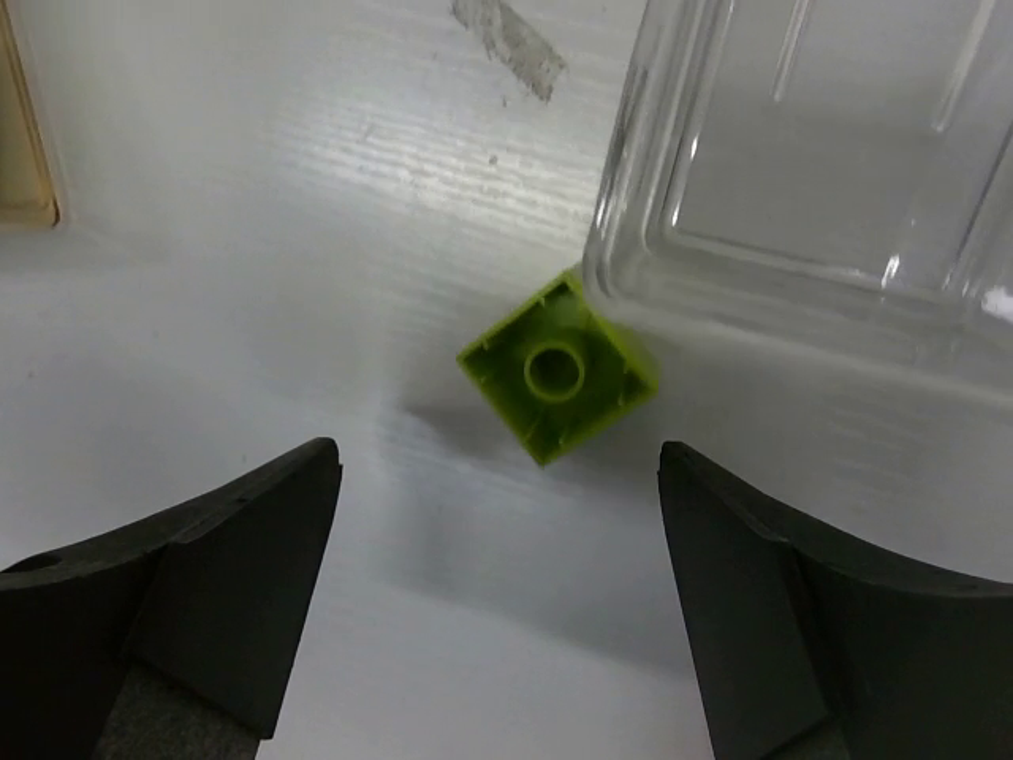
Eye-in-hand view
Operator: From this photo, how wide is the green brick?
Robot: 1.3 inches
